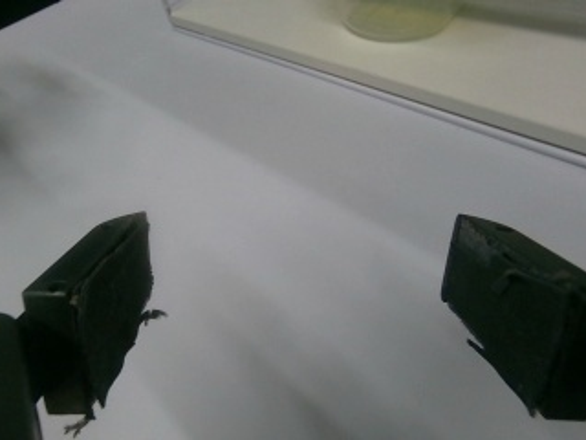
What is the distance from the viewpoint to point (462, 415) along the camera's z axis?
5.40 inches

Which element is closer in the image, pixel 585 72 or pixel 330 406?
pixel 330 406

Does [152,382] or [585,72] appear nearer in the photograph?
[152,382]

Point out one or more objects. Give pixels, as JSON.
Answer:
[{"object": "tub", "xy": [396, 17]}]

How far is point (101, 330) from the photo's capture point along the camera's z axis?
0.222 ft

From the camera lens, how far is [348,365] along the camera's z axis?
0.496 feet

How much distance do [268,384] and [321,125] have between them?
0.152 m

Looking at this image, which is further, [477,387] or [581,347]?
[477,387]

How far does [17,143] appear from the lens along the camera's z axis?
10.79 inches

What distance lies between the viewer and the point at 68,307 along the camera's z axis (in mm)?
59

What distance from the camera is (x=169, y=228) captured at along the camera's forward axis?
205 millimetres

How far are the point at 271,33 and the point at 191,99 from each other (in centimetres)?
7.8

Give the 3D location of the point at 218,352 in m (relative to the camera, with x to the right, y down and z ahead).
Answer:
(-0.030, 0.054, 0.159)

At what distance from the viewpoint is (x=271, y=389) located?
148mm

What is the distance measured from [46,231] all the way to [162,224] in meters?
0.071

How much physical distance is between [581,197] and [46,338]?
0.211 meters

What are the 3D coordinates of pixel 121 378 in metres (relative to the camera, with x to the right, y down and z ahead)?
(-0.070, 0.065, 0.157)

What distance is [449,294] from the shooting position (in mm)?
90
